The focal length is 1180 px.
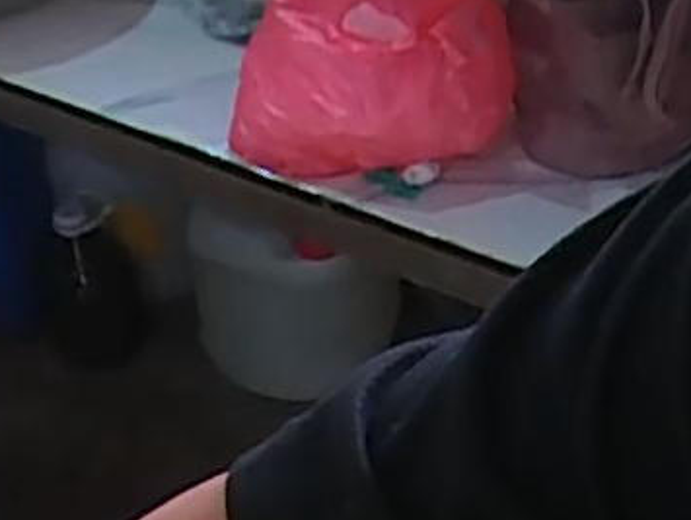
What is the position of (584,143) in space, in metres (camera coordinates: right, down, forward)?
(0.225, -0.110, 1.117)

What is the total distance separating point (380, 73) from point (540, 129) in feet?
0.567

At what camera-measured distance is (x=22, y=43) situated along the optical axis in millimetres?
1194

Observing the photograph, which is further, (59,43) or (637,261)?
(59,43)

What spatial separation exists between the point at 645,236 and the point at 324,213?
2.756 feet

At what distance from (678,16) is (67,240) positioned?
89.9cm

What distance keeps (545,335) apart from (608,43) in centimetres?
82.4

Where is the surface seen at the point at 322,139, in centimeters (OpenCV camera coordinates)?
(-2.0, -10.6, 104.2)

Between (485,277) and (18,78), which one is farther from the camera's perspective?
(18,78)

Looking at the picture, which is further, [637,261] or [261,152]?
[261,152]

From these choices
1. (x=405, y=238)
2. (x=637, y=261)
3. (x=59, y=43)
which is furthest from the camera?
(x=59, y=43)

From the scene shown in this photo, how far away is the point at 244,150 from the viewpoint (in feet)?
3.533

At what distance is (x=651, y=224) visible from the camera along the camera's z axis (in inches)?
9.89

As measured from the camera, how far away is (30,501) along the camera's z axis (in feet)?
5.294

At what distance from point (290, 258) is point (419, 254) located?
0.460 metres

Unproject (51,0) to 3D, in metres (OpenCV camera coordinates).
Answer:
(-0.298, -0.263, 1.216)

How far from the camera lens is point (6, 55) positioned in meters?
1.200

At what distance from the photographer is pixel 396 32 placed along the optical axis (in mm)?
1107

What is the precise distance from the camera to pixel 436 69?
3.470 ft

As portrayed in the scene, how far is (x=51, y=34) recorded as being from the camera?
116.6cm

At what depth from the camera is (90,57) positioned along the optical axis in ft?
3.679

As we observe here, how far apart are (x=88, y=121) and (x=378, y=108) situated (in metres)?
0.298

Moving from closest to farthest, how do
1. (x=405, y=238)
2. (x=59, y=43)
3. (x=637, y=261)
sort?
1. (x=637, y=261)
2. (x=405, y=238)
3. (x=59, y=43)
